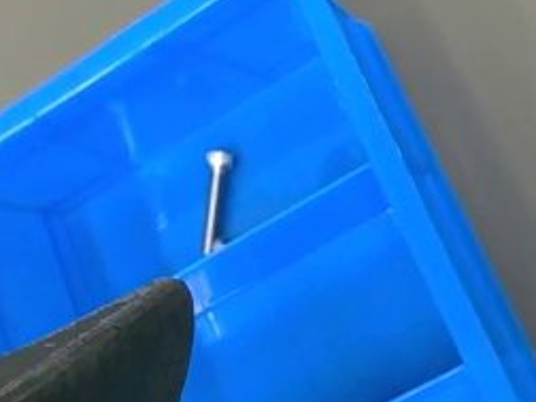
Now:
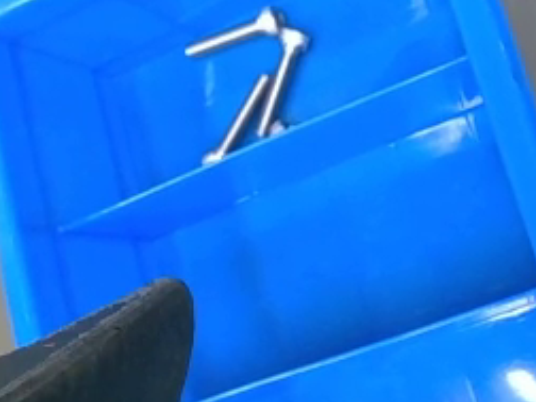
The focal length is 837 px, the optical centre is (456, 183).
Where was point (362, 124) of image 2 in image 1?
[293, 231]
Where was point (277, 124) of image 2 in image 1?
[218, 241]
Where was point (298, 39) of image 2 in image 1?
[223, 159]
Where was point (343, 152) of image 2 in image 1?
[282, 258]
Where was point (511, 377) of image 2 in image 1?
out of view
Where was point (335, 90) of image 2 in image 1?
[270, 202]
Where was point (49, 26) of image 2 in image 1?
out of view
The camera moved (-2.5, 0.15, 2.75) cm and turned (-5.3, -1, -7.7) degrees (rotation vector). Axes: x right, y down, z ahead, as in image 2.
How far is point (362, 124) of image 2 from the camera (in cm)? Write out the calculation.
In image 1: (293, 231)
Lens distortion: small
Corrected for the turn = (293, 231) rotated by (5.3, 1, 7.7) degrees = (308, 132)
Shift in x = 308 - 362 = -54 px
Pixels from centre = 308 - 456 = -148 px
Depth = (focal length · move right - pixels from centre · move ahead) / shift = (837 · (-2.5) - (-148) · 2.75) / (-54) = (-2092.5 - (-407)) / (-54) = -1685.5 / (-54) = 31.2 cm
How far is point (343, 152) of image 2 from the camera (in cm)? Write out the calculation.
In image 1: (282, 258)
Lens distortion: small
Corrected for the turn = (282, 258) rotated by (5.3, 1, 7.7) degrees = (294, 158)
Shift in x = 294 - 343 = -49 px
Pixels from centre = 294 - 456 = -162 px
Depth = (focal length · move right - pixels from centre · move ahead) / shift = (837 · (-2.5) - (-162) · 2.75) / (-49) = (-2092.5 - (-445.5)) / (-49) = -1647 / (-49) = 33.6 cm
